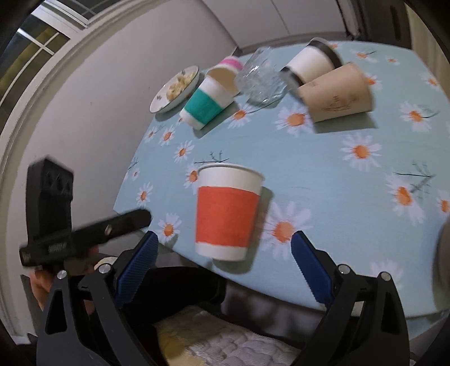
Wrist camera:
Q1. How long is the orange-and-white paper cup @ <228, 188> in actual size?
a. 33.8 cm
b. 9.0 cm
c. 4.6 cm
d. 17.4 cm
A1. b

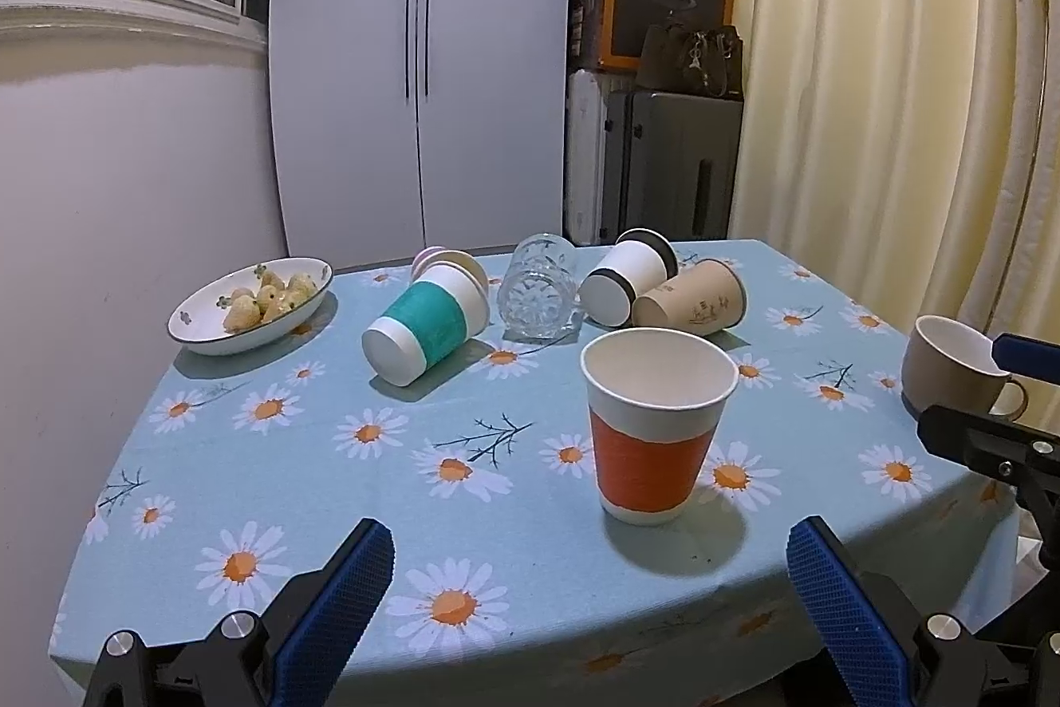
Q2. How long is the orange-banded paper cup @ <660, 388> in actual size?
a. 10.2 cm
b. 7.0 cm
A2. a

